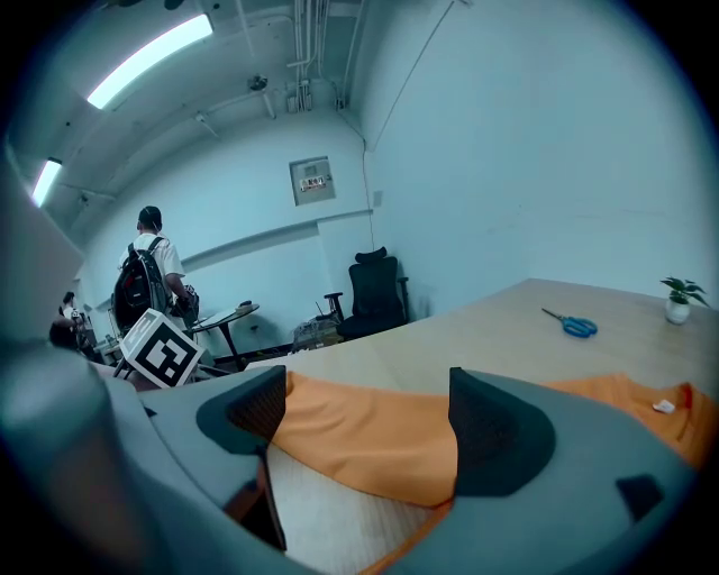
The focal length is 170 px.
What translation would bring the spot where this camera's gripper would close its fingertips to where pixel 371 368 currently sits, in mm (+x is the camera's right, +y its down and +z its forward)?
(27, 91, 174)

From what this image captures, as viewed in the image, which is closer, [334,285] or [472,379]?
[472,379]

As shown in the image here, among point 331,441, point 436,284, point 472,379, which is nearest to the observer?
point 472,379

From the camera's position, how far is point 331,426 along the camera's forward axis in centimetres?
16.7

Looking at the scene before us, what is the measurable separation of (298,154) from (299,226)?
2.846ft

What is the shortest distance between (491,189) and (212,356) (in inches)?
126.69

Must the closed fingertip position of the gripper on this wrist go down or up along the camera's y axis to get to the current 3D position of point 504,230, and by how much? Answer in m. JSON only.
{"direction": "up", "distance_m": 0.291}

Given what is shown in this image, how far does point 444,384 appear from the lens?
204 millimetres

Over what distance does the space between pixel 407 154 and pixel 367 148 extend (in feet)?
2.912

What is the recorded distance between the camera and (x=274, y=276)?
6.109 ft

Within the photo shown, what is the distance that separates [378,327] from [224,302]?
6.298 feet

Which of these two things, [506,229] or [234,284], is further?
[234,284]

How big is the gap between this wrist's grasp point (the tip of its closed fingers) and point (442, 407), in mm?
144

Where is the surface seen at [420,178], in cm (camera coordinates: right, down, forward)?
(41.6, -74.7, 101.9)

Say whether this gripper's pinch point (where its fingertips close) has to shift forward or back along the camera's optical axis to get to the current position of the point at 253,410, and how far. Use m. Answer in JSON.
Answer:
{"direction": "back", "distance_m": 0.055}

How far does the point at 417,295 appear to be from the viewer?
1.533 metres

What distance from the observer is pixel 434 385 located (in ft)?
0.682

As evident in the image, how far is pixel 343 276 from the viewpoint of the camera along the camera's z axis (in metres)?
1.940

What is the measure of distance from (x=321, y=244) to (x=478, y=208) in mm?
1556

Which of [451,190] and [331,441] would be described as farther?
[451,190]

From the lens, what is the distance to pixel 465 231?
806 mm

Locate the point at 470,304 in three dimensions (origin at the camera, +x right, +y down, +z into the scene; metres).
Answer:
(0.317, 0.053, 0.441)

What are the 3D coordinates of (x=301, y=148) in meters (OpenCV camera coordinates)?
(-0.680, -1.607, 1.610)

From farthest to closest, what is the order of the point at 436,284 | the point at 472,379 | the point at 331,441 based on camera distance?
1. the point at 436,284
2. the point at 331,441
3. the point at 472,379

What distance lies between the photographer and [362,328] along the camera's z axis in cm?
122.0

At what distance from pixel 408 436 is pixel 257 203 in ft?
7.206

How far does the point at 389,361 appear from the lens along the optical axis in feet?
0.960
